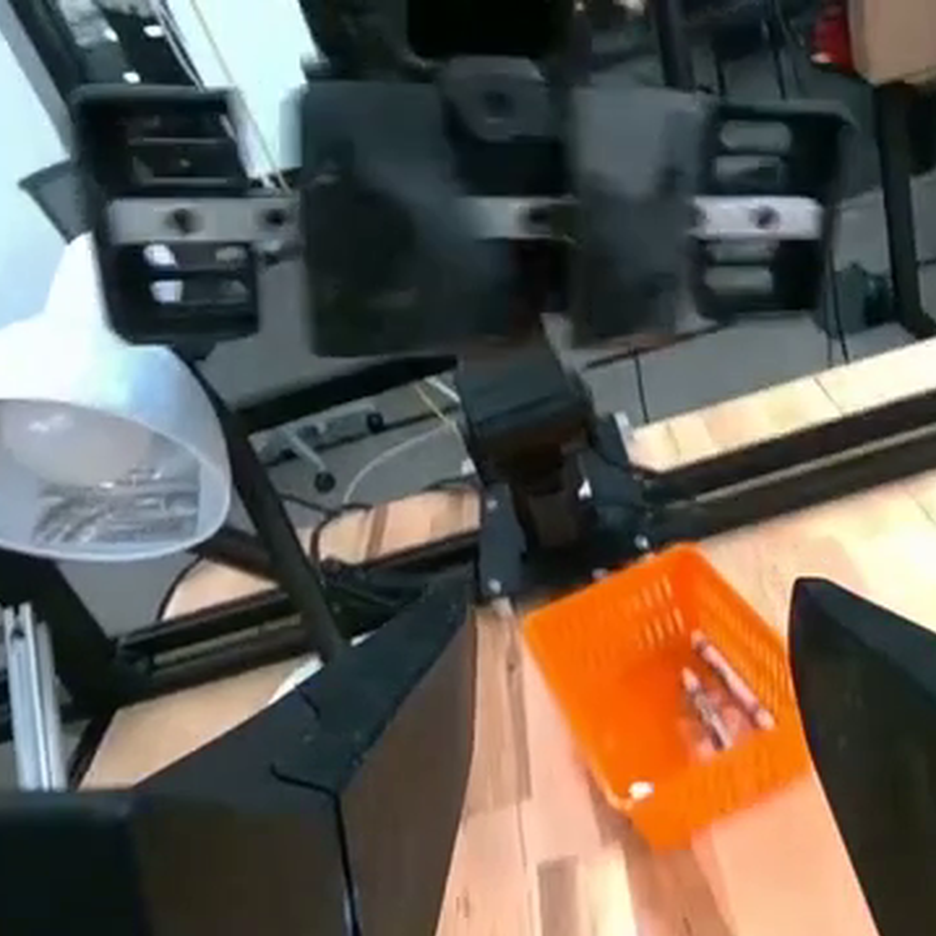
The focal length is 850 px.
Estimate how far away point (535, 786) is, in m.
0.463
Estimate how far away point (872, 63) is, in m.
2.050
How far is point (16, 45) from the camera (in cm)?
289.3
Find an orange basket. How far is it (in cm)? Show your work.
Pixel: (611, 647)
Edge pixels: (621, 574), (738, 810)
Apparent size = √((738 − 621)² + (810 − 574)²) = 263 px
True size ≈ 15.0 cm
Distance from the camera = focal length × true size / apparent size = 850 × 15.0 / 263 = 48.5 cm
